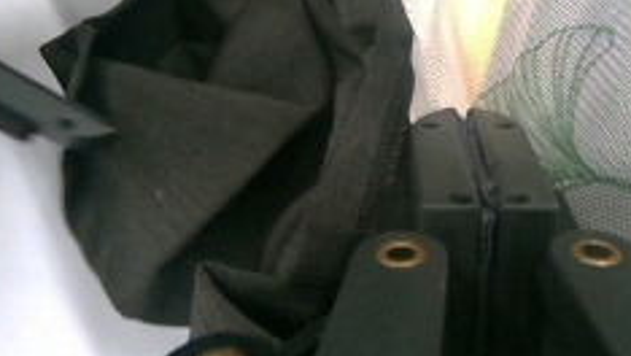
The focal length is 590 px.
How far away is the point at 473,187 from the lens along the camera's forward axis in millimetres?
81

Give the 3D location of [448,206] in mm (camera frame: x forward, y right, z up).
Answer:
(78, 18, -4)

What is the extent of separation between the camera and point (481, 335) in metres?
0.081

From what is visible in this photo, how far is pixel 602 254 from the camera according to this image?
0.220ft

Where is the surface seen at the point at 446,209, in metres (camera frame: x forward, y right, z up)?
(0.078, 0.018, -0.004)

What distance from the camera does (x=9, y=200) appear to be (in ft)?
0.817

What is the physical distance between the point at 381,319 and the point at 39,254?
0.665 ft

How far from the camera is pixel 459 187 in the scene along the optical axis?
0.081m

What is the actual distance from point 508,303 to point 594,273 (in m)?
0.018

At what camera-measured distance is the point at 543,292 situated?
0.070m

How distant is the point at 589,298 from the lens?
59mm

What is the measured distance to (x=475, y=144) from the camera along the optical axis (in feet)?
0.313

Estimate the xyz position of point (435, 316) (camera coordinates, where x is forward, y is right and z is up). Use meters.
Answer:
(0.061, 0.013, -0.014)

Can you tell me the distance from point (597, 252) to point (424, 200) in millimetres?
23

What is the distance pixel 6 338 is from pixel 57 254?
30 mm

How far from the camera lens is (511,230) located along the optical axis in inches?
3.00
